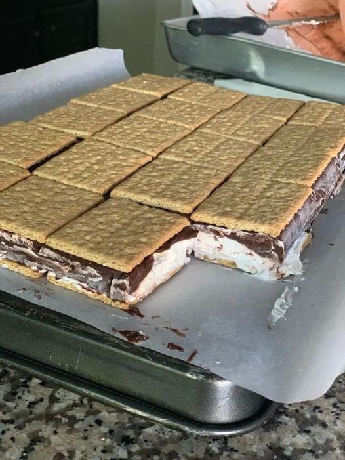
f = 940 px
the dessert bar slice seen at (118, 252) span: 9.1 centimetres
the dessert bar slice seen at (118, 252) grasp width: 6.5 centimetres
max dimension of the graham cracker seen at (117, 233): 8.6 centimetres
